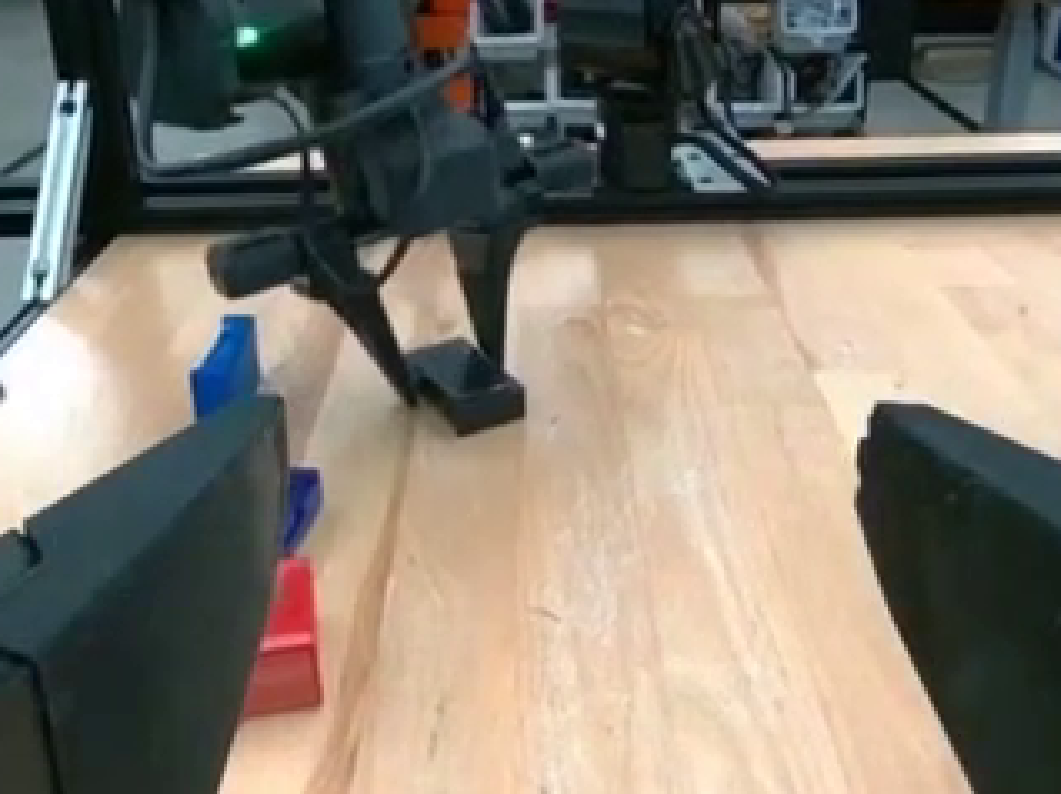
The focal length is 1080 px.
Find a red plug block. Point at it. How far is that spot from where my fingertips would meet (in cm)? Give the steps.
Where the fingertips would meet: at (566, 437), depth ≈ 10.9 cm
Red plug block: at (291, 678), depth ≈ 33.4 cm
Forward = object depth - fingertip depth = 33.4 - 10.9 = 22.5 cm
Right of the fingertips ≈ -6.3 cm
Down from the fingertips ≈ 11.3 cm
Straight-line distance = sqrt(forward^2 + right^2 + down^2) = sqrt(22.5^2 + (-6.3)^2 + 11.3^2) = 26.0 cm
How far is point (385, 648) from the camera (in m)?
0.362
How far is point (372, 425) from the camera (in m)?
0.499
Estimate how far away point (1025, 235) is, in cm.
66.8
